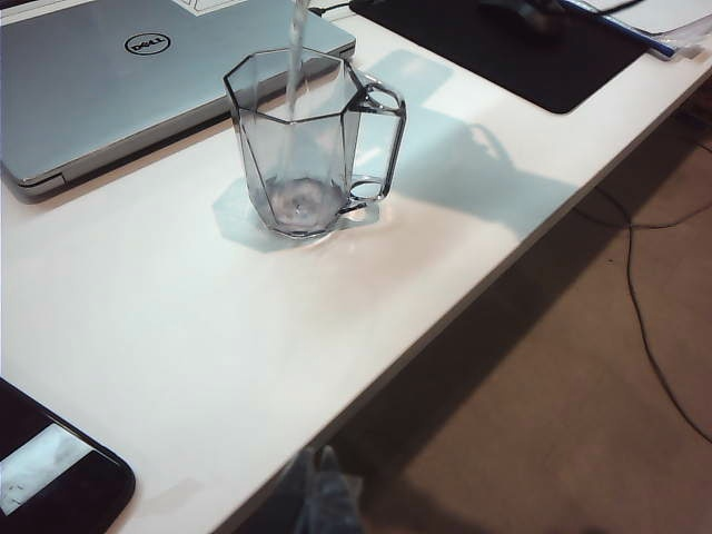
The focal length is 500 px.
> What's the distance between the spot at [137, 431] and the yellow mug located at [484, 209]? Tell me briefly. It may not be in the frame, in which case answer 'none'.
none
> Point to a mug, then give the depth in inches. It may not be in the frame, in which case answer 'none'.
[306, 145], 11.5in
